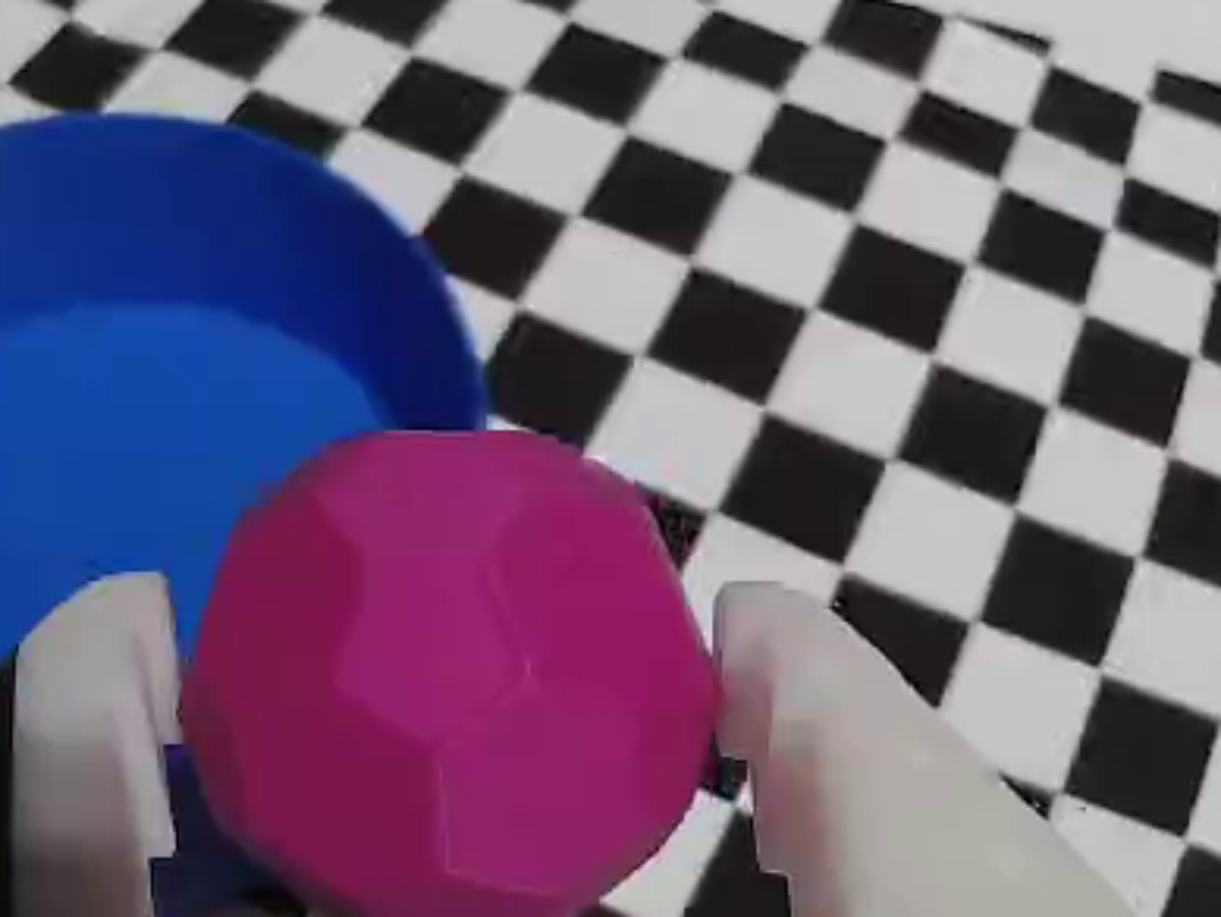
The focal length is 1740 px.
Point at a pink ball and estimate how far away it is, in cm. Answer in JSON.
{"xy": [453, 686], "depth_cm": 10.9}
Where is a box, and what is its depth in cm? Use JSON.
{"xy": [29, 447], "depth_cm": 24.1}
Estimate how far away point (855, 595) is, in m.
0.23
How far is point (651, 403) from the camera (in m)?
0.25
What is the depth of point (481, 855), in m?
0.11
